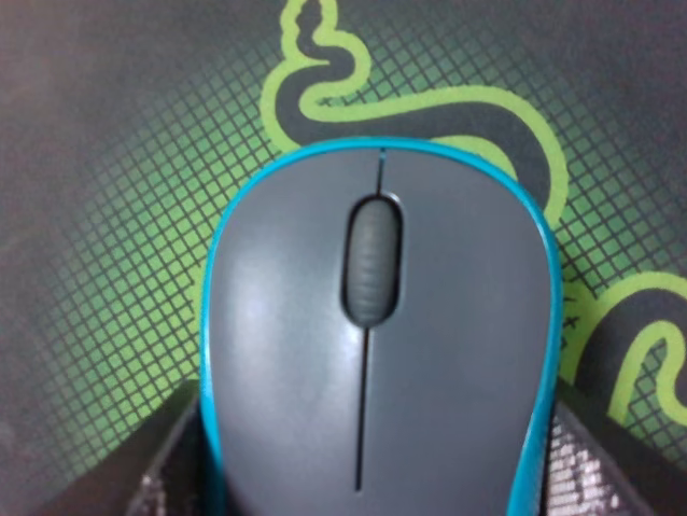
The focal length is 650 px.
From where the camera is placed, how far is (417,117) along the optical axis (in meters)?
0.156

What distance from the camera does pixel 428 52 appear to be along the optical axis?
0.516 ft

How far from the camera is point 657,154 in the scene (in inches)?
5.88

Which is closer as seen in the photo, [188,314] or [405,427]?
[405,427]

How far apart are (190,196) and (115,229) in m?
0.020

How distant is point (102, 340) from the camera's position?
0.518 ft

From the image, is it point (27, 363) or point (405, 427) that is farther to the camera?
point (27, 363)

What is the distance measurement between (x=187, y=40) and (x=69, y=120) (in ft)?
0.117

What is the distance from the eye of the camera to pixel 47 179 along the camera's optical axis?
163 mm

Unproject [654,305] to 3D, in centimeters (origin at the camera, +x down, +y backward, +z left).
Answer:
(1.1, -14.7, -7.0)

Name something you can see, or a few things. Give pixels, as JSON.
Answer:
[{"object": "teal-edged grey mouse", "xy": [378, 344]}]

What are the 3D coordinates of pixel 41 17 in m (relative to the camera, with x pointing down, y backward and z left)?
(-0.062, -0.168, 0.078)

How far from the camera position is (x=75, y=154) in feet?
0.533

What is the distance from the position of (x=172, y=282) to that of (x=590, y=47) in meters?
0.113

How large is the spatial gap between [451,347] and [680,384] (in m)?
0.069

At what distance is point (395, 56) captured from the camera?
0.517ft

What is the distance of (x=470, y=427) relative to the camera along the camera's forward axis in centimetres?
10.5
